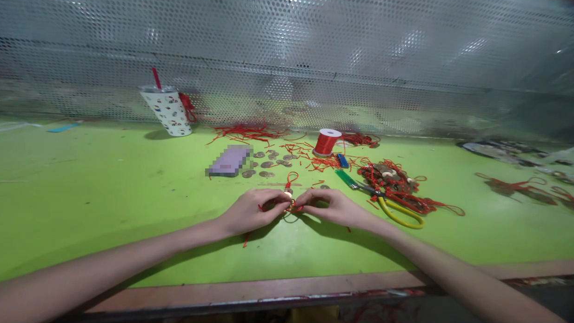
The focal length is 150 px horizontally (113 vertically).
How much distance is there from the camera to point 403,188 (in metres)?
0.367

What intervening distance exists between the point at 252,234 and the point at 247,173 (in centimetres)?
18.3

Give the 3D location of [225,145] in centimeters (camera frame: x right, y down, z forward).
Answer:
(-20.1, -6.8, 47.8)

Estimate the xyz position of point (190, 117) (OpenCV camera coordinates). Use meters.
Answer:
(-0.326, -0.195, 0.496)

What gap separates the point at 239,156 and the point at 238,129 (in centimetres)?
21.9

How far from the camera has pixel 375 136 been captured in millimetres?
681

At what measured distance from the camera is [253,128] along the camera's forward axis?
607 millimetres

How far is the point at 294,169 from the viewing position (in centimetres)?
41.4

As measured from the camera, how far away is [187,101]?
1.525ft

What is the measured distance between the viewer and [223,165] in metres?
0.394

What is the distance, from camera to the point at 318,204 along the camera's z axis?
0.309 meters

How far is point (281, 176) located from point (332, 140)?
221 millimetres

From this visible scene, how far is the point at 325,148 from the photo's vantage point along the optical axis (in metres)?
0.482

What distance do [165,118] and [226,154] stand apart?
0.236 m

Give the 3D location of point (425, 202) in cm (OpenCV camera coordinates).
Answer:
(32.5, 12.7, 34.2)

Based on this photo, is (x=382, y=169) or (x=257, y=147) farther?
(x=257, y=147)

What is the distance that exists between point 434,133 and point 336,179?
0.813 m

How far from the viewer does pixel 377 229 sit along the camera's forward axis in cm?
21.6

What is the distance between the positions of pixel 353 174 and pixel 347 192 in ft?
0.302
